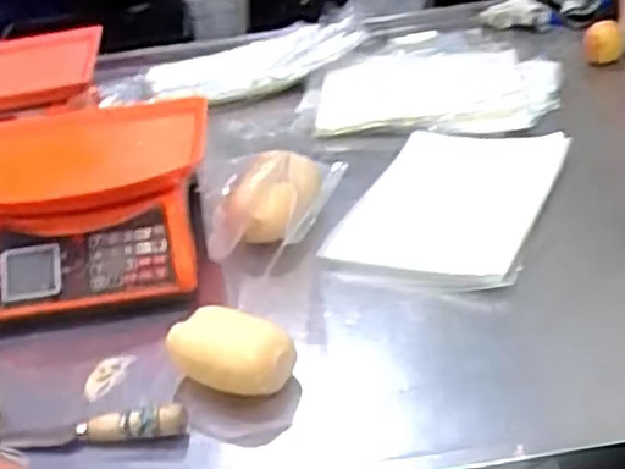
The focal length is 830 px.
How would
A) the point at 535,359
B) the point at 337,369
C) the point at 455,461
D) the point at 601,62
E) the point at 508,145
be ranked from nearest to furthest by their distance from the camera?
the point at 455,461 < the point at 535,359 < the point at 337,369 < the point at 508,145 < the point at 601,62

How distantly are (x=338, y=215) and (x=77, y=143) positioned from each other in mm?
329

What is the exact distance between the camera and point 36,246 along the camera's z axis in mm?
892

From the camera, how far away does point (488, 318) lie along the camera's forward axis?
794 millimetres

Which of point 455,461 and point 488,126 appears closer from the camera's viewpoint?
point 455,461

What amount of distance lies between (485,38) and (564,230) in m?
0.743

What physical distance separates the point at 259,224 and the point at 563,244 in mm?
333

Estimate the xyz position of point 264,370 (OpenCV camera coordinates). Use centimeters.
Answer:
(-4.3, 12.2, 74.2)

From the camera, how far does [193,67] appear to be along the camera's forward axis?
146.2 centimetres

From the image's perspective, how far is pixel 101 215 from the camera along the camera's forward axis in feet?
2.968

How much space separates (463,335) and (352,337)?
0.368 feet

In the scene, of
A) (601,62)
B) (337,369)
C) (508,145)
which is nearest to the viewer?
(337,369)

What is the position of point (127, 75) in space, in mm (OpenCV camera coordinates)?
(-319, -275, 1462)

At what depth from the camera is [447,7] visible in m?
1.539

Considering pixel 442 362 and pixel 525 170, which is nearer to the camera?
pixel 442 362

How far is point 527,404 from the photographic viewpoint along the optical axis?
656 mm

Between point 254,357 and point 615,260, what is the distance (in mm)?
397

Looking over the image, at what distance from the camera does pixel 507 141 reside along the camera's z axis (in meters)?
1.082

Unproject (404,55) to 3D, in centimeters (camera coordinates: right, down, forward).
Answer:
(14.6, -28.2, 131.6)

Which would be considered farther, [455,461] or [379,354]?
[379,354]

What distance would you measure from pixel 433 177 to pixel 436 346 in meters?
0.435

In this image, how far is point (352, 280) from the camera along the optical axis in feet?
2.934

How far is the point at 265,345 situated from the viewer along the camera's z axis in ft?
2.442
